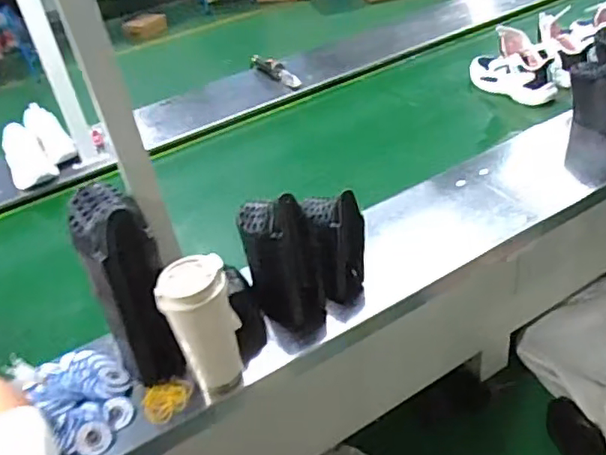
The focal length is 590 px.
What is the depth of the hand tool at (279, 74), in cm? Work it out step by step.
Edges: (252, 55), (301, 86)
True span across the view ≈ 16.1 cm
Apparent span = √((301 − 252)² + (86 − 55)²) = 58 px
Depth = focal length × true span / apparent span = 590 × 16.1 / 58 = 163.8 cm
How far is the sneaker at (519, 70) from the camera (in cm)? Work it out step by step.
Edges: (471, 61), (558, 91)
True span across the view ≈ 22.1 cm
Apparent span = √((558 − 471)² + (91 − 61)²) = 92 px
Depth = focal length × true span / apparent span = 590 × 22.1 / 92 = 141.7 cm
